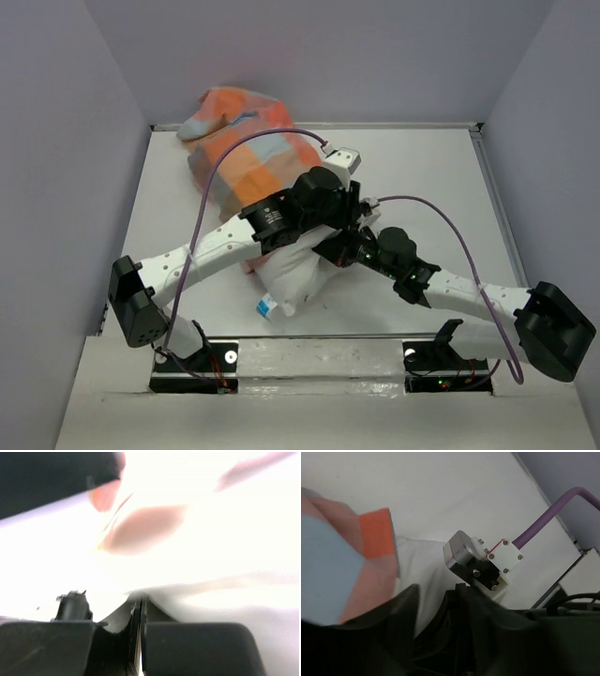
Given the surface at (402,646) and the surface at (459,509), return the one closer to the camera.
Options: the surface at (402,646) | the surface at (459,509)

the surface at (402,646)

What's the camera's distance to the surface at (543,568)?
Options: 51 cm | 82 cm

51 cm

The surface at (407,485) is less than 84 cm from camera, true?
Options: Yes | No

Yes

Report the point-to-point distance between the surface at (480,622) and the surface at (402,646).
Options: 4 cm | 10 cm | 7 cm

4 cm

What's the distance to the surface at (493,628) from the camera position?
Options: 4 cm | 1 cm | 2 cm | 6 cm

6 cm

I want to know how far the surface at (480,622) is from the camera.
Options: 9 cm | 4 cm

9 cm

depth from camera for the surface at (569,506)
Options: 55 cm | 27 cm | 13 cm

55 cm

